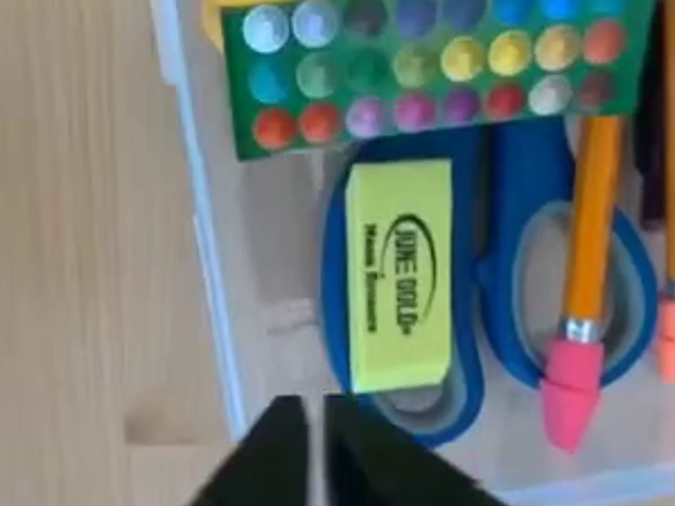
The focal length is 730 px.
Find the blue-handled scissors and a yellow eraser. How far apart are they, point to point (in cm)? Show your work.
Blue-handled scissors: at (513, 152), depth ≈ 14.9 cm
Yellow eraser: at (398, 193), depth ≈ 14.5 cm
Offset across the image ≈ 2.6 cm
Depth offset = 14.9 - 14.5 = 0.4 cm
Straight-line distance = √(offset across the image² + depth offset²) = √(2.6² + 0.4²) = 2.6 cm
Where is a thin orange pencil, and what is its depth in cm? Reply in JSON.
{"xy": [574, 355], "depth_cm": 15.1}
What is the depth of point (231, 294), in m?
0.167
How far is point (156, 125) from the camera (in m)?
0.157
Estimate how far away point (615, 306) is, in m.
0.158
